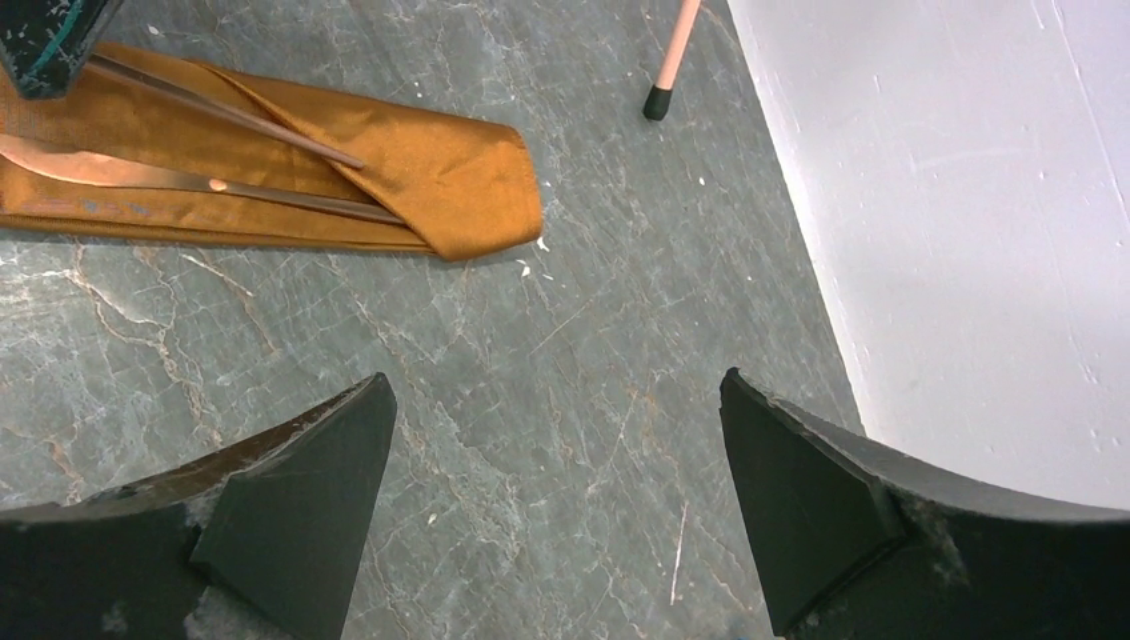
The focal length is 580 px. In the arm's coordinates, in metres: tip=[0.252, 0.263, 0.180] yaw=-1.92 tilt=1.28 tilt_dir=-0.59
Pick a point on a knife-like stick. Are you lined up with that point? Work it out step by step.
Knife-like stick: pixel (104, 66)
Where the gripper would land if it went straight down: (341, 442)
Offset right in the image ≈ -0.120 m
Offset up in the image ≈ 0.142 m
Image right, in the arm's axes = (cos(yaw), sin(yaw)) = (cos(-1.92), sin(-1.92)) = (-0.342, -0.940)
Image up, in the arm's axes = (-sin(yaw), cos(yaw)) = (0.940, -0.342)
Move = offset right × image right + offset up × image up = -0.120 × (-0.342, -0.940) + 0.142 × (0.940, -0.342) = (0.175, 0.064) m
New position = tip + move = (0.252, 0.263) + (0.175, 0.064) = (0.427, 0.327) m
Length of the move = √(0.175² + 0.064²) = 0.186 m
Lined up (within 0.02 m)? 0.186 ≥ 0.02, so no
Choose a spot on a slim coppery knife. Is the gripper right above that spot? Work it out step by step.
Slim coppery knife: pixel (72, 166)
Where the gripper would land if it went straight down: (341, 442)
Offset right in the image ≈ -0.122 m
Offset up in the image ≈ 0.097 m
Image right, in the arm's axes = (cos(yaw), sin(yaw)) = (cos(-1.92), sin(-1.92)) = (-0.342, -0.940)
Image up, in the arm's axes = (-sin(yaw), cos(yaw)) = (0.940, -0.342)
Move = offset right × image right + offset up × image up = -0.122 × (-0.342, -0.940) + 0.097 × (0.940, -0.342) = (0.133, 0.082) m
New position = tip + move = (0.252, 0.263) + (0.133, 0.082) = (0.385, 0.345) m
Length of the move = √(0.133² + 0.082²) = 0.156 m
Lined up (within 0.02 m)? 0.156 ≥ 0.02, so no
